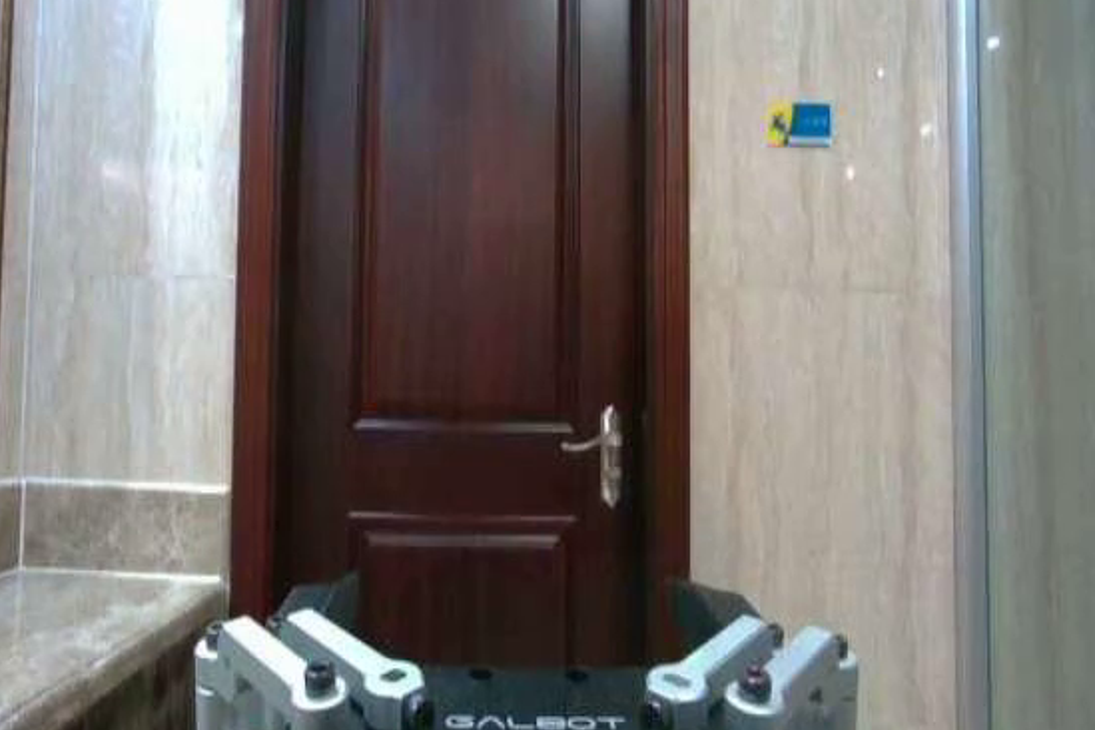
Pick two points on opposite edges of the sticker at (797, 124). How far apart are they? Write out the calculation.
True size ≈ 12.2 cm
Endpoints: (768, 124), (832, 124)
Size in the image = 832 - 768 = 64 px
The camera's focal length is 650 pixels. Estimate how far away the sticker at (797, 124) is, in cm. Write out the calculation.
Depth = focal length * true size / size in the image = 650 * 12.2 / 64 = 123.9 cm
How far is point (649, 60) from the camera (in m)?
1.22
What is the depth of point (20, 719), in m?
0.59
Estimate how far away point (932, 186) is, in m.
1.22
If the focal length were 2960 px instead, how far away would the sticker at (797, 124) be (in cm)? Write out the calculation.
Depth = focal length * true size / size in the image = 2960 * 12.2 / 64 = 564.2 cm
